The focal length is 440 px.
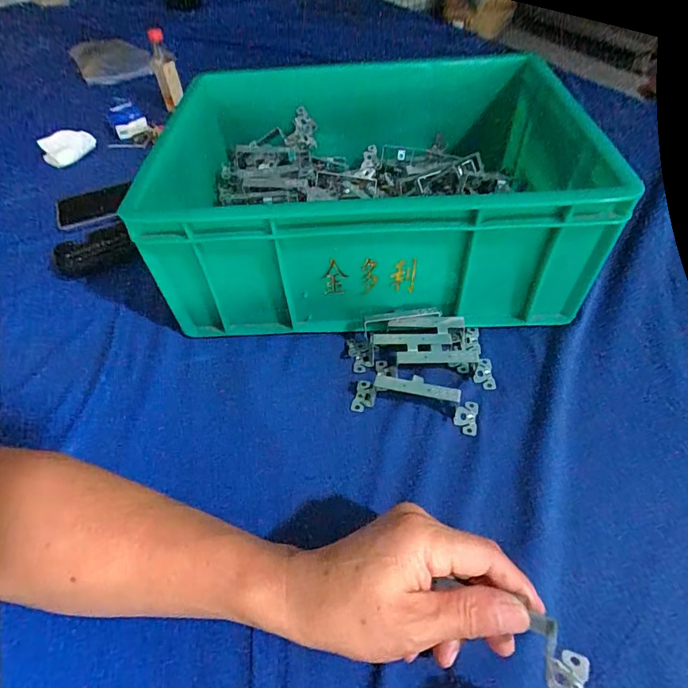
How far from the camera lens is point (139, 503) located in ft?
0.94

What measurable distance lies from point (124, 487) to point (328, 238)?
0.765 ft

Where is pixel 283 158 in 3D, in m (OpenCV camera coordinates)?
(-0.072, -0.220, 0.525)

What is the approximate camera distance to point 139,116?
27.47 inches

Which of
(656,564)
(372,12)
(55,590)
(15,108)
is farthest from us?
(15,108)

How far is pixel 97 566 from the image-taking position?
265mm

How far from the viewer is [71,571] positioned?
26.4 centimetres

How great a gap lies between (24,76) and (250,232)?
1.07m

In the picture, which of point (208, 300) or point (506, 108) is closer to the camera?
point (208, 300)

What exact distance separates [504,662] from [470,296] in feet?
0.91

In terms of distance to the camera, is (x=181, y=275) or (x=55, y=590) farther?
(x=181, y=275)

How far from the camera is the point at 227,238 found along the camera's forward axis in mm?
352

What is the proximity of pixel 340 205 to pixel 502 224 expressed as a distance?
12.8 cm

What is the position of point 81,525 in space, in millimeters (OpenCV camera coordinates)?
(-160, 111, 269)

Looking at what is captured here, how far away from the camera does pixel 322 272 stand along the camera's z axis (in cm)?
39.2

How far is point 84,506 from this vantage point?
27.6 cm

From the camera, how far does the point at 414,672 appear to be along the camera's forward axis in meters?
0.27

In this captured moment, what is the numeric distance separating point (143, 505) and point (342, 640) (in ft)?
0.48

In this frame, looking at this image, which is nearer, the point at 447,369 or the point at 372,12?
the point at 447,369

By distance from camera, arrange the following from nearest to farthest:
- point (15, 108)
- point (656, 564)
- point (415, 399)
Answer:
point (656, 564) < point (415, 399) < point (15, 108)

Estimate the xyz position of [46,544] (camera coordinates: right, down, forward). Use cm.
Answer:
(-17.7, 11.9, 26.3)

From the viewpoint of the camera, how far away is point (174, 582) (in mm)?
264

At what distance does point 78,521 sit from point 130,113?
686mm
